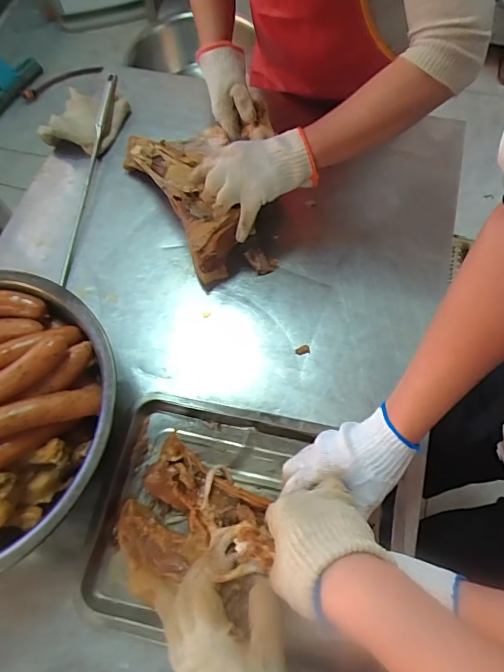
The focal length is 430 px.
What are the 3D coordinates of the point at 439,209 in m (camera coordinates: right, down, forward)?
(0.303, -0.204, 0.691)

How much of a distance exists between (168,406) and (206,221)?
26.7 centimetres

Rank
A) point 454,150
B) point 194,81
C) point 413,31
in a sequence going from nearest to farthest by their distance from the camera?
point 413,31, point 454,150, point 194,81

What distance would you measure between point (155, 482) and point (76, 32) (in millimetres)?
2543

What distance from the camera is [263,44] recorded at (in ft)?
2.335

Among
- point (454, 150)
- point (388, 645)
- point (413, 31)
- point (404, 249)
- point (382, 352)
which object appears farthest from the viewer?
point (454, 150)

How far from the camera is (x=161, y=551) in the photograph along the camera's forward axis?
18.42 inches

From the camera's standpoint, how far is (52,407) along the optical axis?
0.456 metres

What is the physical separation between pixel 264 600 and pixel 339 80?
0.775 m

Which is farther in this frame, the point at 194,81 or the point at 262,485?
the point at 194,81

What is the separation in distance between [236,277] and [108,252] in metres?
0.207

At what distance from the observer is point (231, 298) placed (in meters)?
0.620

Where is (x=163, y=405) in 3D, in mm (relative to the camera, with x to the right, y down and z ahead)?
(-112, 89, 544)

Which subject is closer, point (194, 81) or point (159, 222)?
point (159, 222)

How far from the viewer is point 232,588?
0.402 metres

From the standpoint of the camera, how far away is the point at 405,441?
1.362 ft

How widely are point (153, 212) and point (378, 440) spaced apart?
19.26 inches

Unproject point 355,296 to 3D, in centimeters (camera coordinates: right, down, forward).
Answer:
(14.9, -5.7, 61.6)

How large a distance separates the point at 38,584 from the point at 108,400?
23.6 cm

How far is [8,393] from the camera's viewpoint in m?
0.452

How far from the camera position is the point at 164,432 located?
540mm

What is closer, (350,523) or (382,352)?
(350,523)

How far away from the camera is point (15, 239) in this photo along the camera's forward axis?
0.677m
